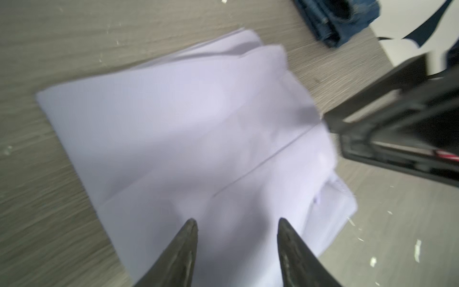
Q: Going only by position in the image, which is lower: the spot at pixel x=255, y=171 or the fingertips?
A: the fingertips
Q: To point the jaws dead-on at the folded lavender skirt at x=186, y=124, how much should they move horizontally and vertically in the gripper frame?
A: 3.9 cm left, 3.6 cm up
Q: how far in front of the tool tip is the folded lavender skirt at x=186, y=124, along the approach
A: ~6.4 cm
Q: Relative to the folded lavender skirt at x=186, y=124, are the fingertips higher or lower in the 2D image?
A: lower
